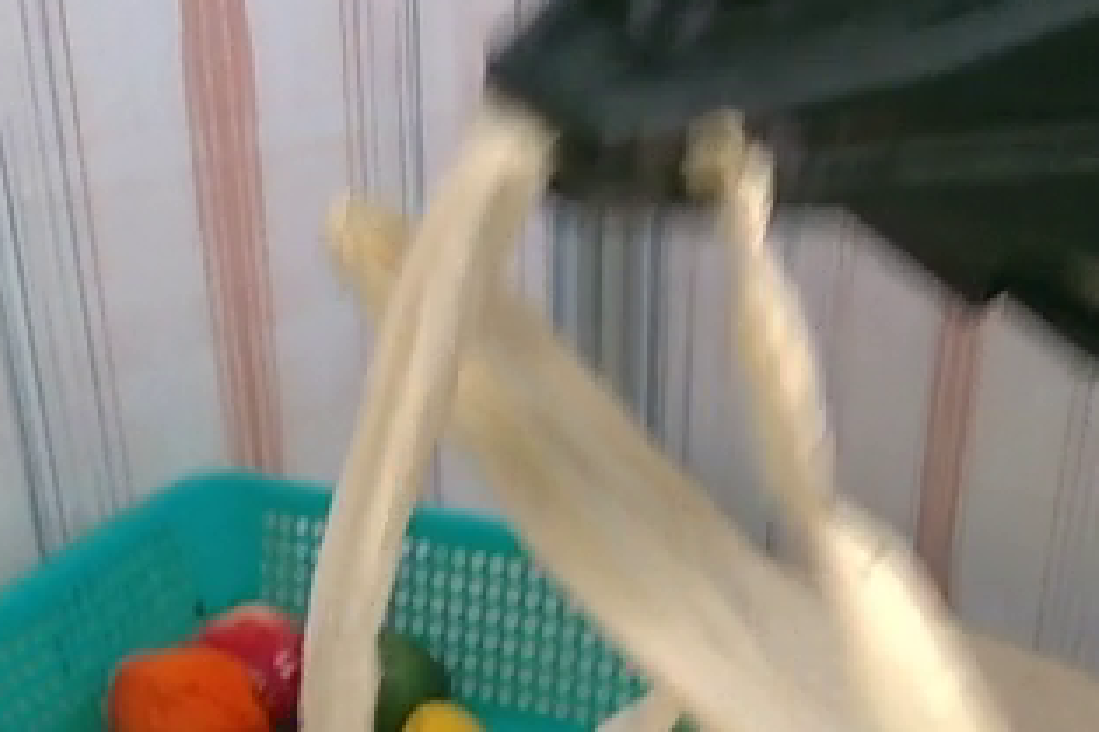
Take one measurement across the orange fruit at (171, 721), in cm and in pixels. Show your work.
Real size ~ 7.3 cm
Opposite edges: (110, 721), (267, 721)
Size in pixels = 267 - 110 = 157 px
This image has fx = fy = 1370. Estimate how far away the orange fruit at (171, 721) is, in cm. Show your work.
Distance from the camera = focal length * real size / size in pixels = 1370 * 7.3 / 157 = 63.7 cm
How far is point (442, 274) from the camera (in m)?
0.11
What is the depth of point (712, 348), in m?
0.94
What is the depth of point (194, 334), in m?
0.74
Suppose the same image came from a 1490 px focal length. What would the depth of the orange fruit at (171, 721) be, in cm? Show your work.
Distance from the camera = focal length * real size / size in pixels = 1490 * 7.3 / 157 = 69.3 cm
